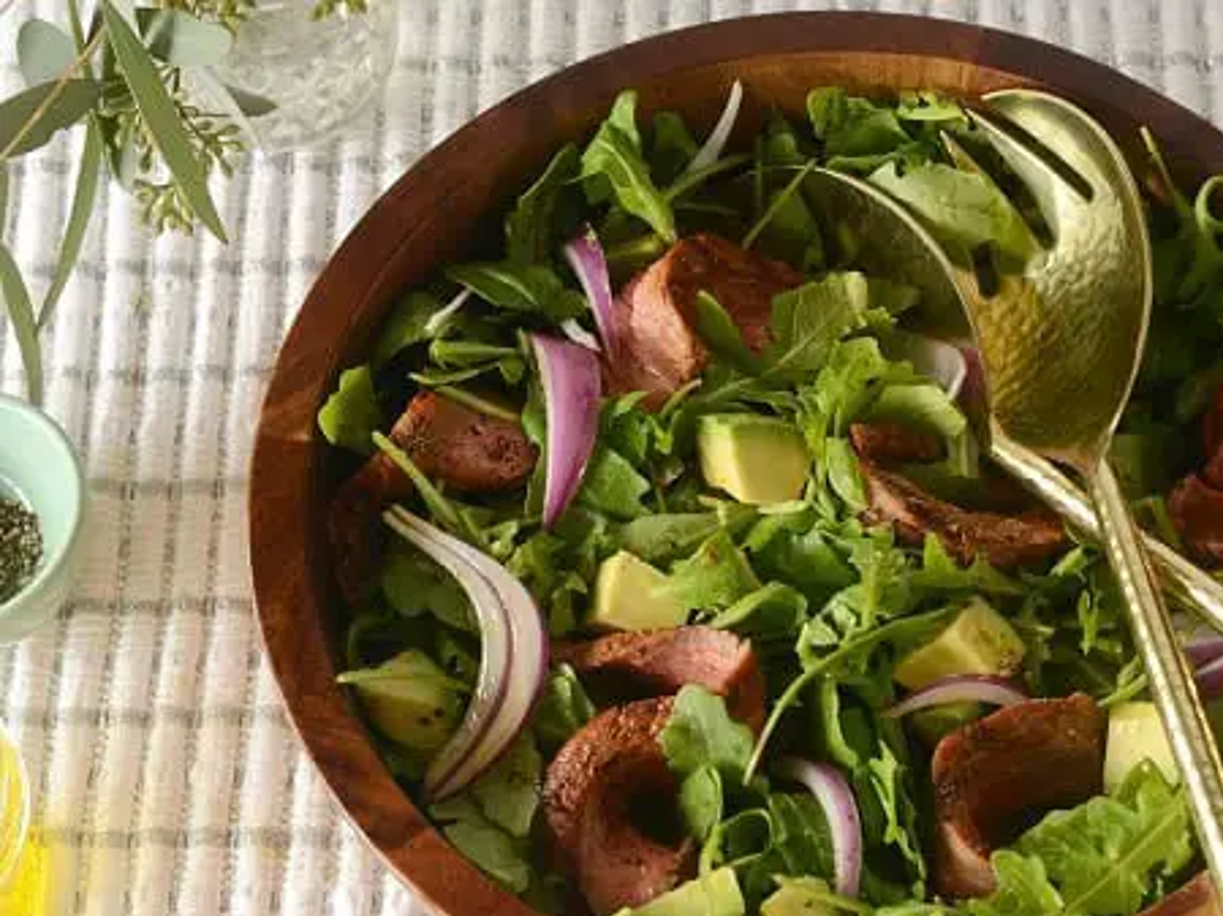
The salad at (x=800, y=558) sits 79 centimeters from the camera.
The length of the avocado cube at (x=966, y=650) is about 3 centimeters.
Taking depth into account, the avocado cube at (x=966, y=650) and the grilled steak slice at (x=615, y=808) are 9 centimeters apart.
